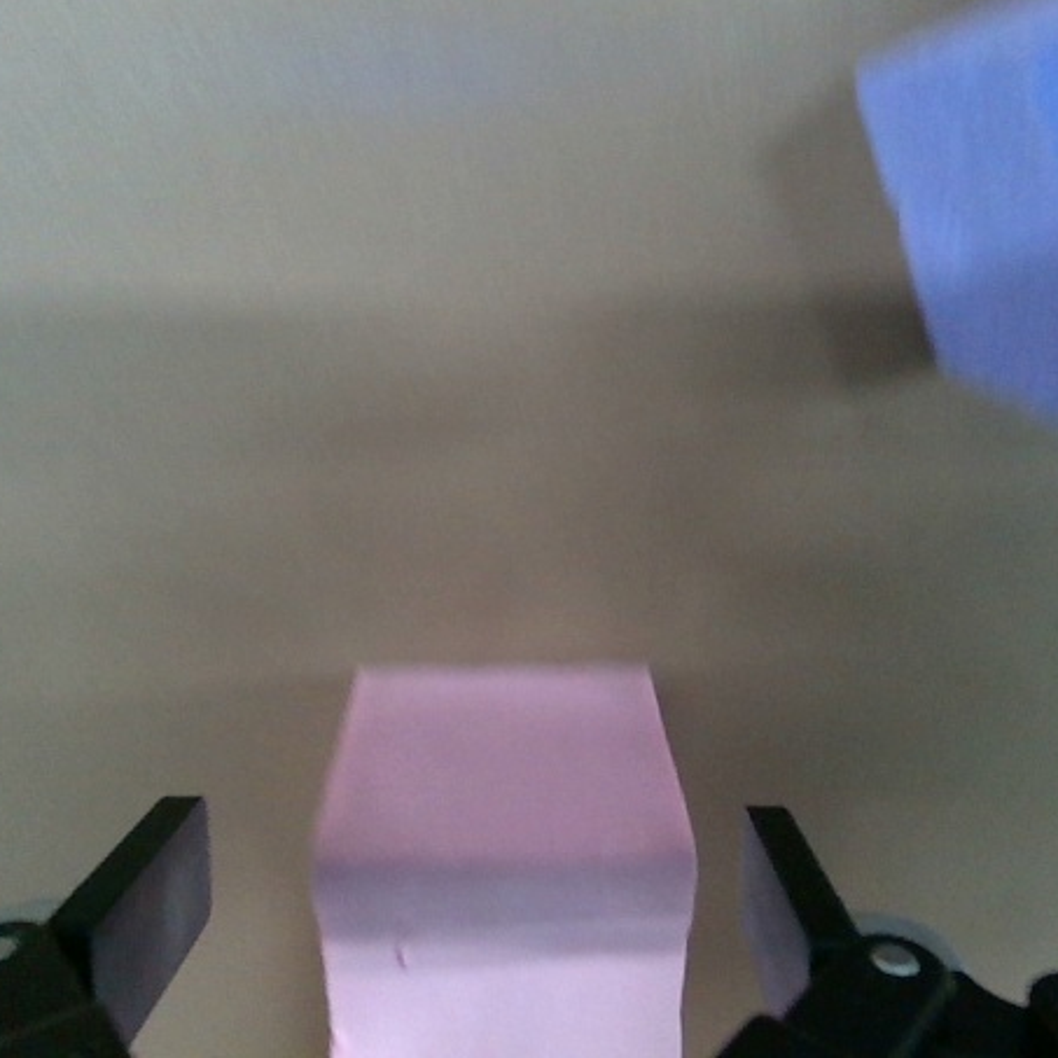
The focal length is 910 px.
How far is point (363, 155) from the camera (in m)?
0.16
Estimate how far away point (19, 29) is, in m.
0.15
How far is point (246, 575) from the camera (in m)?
0.19
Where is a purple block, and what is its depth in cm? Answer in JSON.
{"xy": [507, 869], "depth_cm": 13.6}
